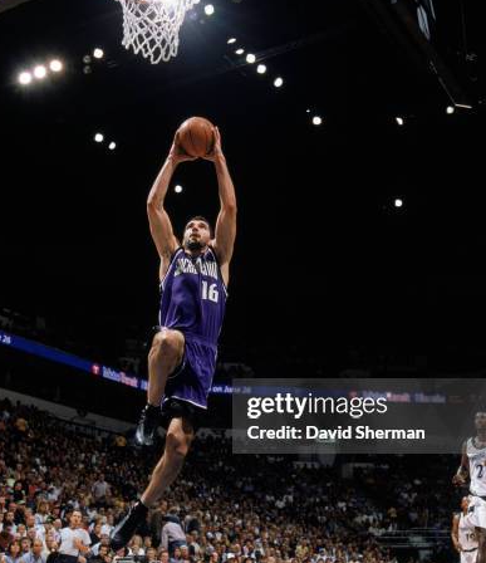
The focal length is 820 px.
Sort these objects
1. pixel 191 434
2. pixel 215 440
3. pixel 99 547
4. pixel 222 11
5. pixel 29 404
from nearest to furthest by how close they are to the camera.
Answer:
pixel 191 434, pixel 99 547, pixel 222 11, pixel 29 404, pixel 215 440

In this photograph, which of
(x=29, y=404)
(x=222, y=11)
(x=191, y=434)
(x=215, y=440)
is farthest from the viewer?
(x=215, y=440)

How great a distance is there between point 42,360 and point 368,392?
12.8 m

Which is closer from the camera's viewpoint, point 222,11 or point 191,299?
point 191,299

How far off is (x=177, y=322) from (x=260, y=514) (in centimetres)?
1915

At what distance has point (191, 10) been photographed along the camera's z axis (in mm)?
13639

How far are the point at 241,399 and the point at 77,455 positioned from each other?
35.0ft

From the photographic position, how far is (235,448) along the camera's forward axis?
27.9 meters

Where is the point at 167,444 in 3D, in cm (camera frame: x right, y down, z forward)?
(-39, 84, 421)

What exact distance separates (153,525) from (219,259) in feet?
36.2

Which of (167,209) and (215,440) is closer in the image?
(167,209)

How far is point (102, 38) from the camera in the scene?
14420 millimetres

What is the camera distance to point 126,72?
15.6 metres

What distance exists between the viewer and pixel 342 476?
29.3m

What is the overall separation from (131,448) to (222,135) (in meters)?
9.53

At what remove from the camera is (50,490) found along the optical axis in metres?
14.8

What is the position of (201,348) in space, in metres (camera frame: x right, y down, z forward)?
(-0.22, 0.36, 4.41)

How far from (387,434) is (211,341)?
27255mm

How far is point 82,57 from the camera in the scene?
14903 millimetres

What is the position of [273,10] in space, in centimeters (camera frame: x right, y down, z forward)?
(51, -461, 1395)

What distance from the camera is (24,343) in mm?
21339

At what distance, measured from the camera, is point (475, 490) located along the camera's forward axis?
847cm

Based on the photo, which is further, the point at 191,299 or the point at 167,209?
the point at 167,209
